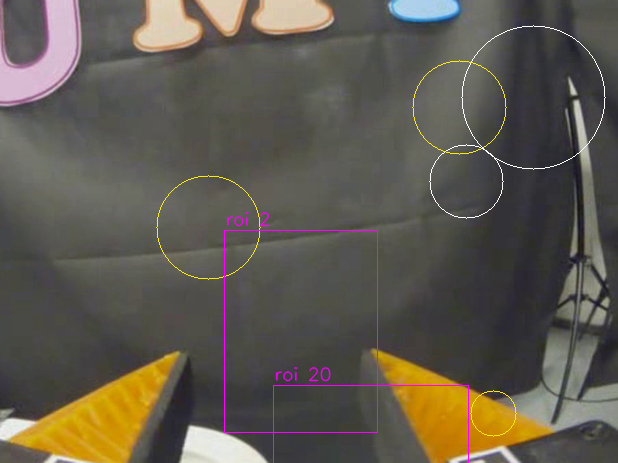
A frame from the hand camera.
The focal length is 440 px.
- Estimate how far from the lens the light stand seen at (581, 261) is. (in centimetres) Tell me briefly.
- Depth: 105.2 cm.
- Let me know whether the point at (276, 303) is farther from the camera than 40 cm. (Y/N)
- Y
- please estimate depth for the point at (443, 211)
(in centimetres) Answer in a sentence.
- The depth is 78.8 cm.
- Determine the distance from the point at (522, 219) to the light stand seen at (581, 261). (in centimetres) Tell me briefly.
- 38.3 cm
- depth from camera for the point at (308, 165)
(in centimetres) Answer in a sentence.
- I'd estimate 72.6 cm.
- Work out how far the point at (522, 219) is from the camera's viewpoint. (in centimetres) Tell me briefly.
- Somewhere near 86.1 cm.
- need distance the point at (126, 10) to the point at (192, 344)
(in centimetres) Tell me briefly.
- 67.6 cm or so.
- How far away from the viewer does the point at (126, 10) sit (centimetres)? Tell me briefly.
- 61.0 cm or so.
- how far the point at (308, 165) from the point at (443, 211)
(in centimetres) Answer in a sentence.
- I get 27.1 cm.
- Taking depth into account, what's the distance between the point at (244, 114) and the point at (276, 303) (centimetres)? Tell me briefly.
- Roughly 37.1 cm.
